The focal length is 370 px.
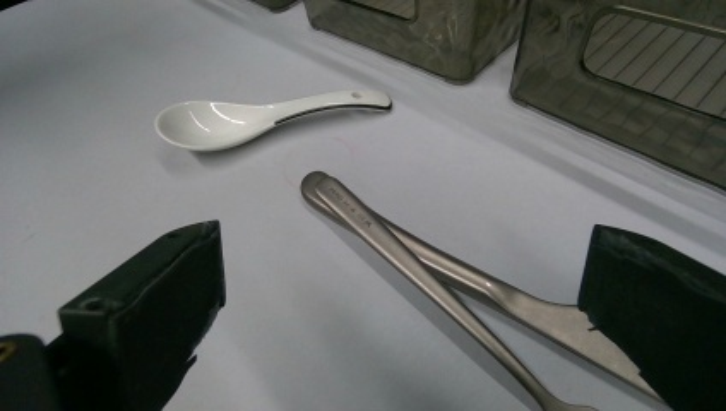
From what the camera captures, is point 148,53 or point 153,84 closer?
point 153,84

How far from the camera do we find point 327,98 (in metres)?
0.225

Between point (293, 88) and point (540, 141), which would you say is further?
point (293, 88)

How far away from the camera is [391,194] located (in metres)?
0.183

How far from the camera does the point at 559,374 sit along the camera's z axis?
0.412ft

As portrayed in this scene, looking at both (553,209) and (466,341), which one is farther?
(553,209)

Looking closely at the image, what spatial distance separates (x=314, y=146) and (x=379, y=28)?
9.4 centimetres

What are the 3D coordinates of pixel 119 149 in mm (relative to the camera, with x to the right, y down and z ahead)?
(-156, -36, 237)

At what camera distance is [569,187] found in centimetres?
17.0

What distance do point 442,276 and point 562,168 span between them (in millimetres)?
83

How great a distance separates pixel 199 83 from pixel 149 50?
8.6 cm

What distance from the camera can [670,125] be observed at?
6.25 inches

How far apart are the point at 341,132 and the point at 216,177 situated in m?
0.075

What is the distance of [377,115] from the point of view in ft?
0.718

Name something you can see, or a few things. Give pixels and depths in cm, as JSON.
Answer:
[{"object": "white ceramic spoon", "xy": [249, 117], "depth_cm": 23.1}]

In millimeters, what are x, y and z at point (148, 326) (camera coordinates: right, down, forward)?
(-36, 20, 63)

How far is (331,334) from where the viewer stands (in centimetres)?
14.6

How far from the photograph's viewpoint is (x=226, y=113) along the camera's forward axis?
0.234 meters
